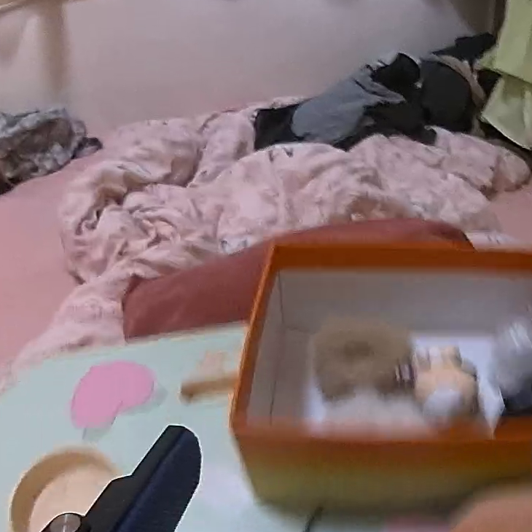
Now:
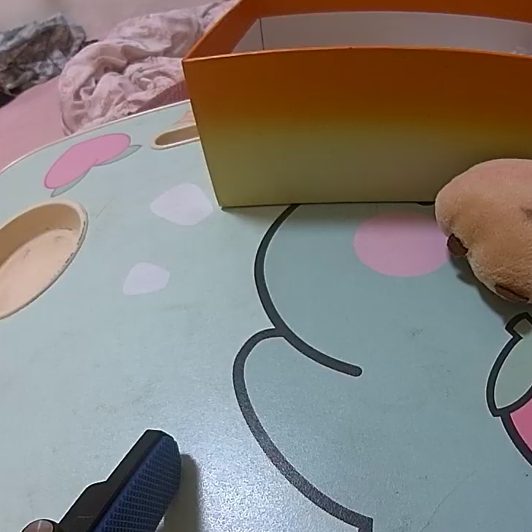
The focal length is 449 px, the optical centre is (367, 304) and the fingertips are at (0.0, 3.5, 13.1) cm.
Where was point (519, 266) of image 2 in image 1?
out of view
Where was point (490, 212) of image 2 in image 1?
out of view
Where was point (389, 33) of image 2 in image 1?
[400, 294]
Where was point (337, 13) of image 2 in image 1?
[351, 275]
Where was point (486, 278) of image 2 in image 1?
out of view
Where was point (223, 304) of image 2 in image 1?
out of view
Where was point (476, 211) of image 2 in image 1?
out of view
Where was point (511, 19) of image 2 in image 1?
[515, 277]
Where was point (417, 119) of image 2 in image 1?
[433, 473]
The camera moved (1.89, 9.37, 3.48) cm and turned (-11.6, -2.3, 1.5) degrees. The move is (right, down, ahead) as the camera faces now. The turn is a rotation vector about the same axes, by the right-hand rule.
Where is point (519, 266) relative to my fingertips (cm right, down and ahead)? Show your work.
Match in image 1: out of view, so can't triangulate
Depth ≈ 12.6 cm
Right of the camera ≈ 4.5 cm
Down from the camera ≈ -1.1 cm
Offset = (right, down, depth) - fingertips = (4.5, -1.1, 12.6) - (0.0, 3.5, 13.1) = (4.5, -4.6, -0.5) cm
Between the fingers? no
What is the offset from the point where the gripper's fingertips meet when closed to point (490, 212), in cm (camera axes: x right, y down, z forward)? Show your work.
Match in image 1: out of view, so can't triangulate
Depth ≈ 13.1 cm
Right of the camera ≈ 3.8 cm
Down from the camera ≈ -2.8 cm
Offset = (right, down, depth) - fingertips = (3.8, -2.8, 13.1) - (0.0, 3.5, 13.1) = (3.8, -6.3, 0.0) cm
Between the fingers? no
